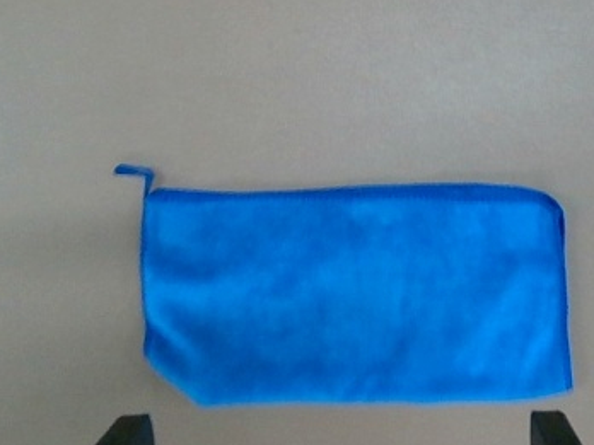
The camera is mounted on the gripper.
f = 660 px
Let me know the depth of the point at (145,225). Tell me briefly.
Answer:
Around 0.460 m.
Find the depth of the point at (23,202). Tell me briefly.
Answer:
Somewhere near 0.470 m.
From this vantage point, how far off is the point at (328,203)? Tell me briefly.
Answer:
Estimated at 0.442 m.
